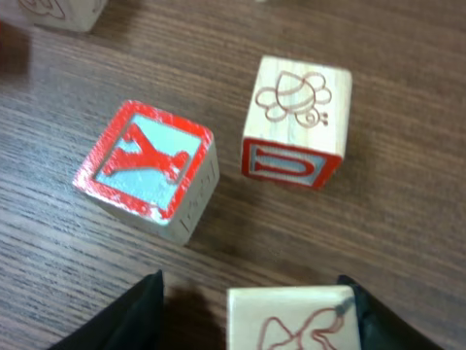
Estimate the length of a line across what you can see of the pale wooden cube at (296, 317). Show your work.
True size ~ 3.0 cm
Edge pixels: (228, 317), (356, 317)
Apparent size = 356 - 228 = 128 px
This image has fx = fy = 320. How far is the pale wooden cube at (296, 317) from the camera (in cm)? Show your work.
Distance = focal length * true size / apparent size = 320 * 3.0 / 128 = 7.5 cm
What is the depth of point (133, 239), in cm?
10.9
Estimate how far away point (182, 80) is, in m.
0.13
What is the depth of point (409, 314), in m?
0.10
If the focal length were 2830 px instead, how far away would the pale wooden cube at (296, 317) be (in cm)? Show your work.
Distance = focal length * true size / apparent size = 2830 * 3.0 / 128 = 66.3 cm
